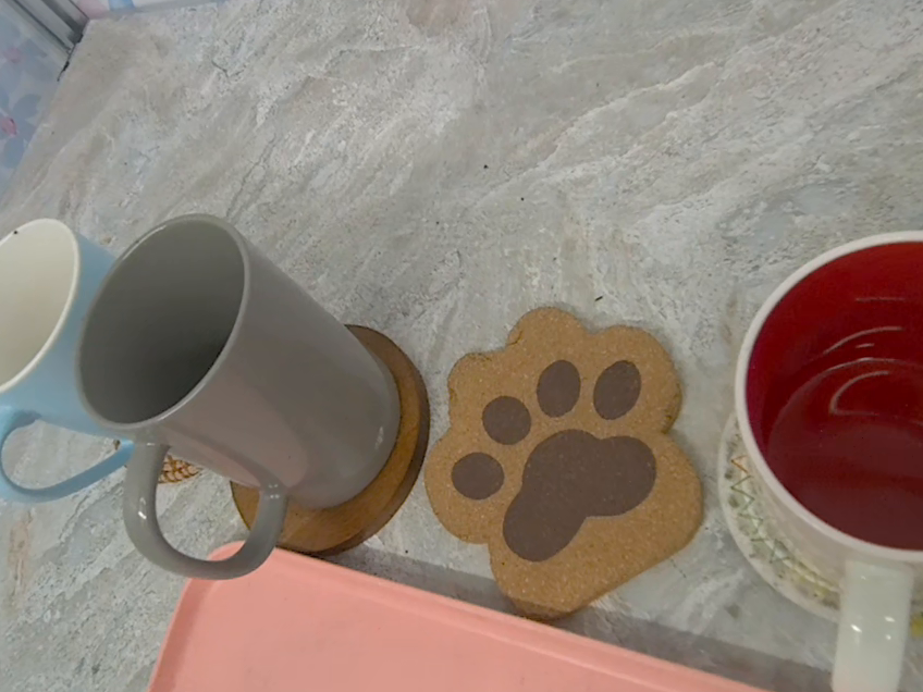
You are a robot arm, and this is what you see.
Operator: Which is nearer in depth, the paw coaster @ column 564, row 460 or the red-inside cup @ column 921, row 403?
Robot: the red-inside cup
Operator: From this vantage point, how far off is the grey cup @ column 235, row 370? Give it in centimetres.
Robot: approximately 24.6 cm
Operator: depth of the light blue cup @ column 20, row 324
Give it in centimetres.
Robot: approximately 36.8 cm
Operator: Depth to the brown round coaster @ column 382, row 504, please. Give it in centimetres.
Robot: approximately 33.1 cm
Operator: Not the length, the width: how wide is the grey cup @ column 235, row 370? Give it in centimetres.
Robot: approximately 11.6 cm
